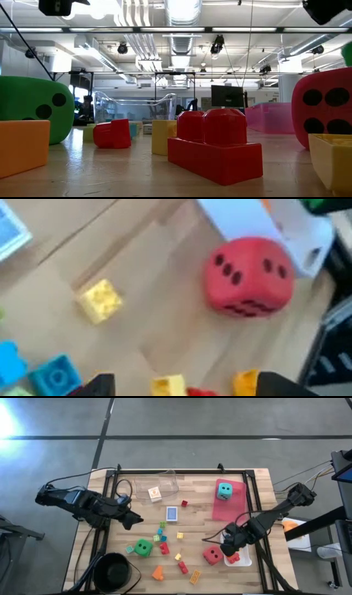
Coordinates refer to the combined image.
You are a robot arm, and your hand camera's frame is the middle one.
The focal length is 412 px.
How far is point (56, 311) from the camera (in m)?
0.389
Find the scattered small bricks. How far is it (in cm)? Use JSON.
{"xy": [56, 377], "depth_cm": 35.8}
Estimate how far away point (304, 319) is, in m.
0.655
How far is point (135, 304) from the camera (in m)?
0.449
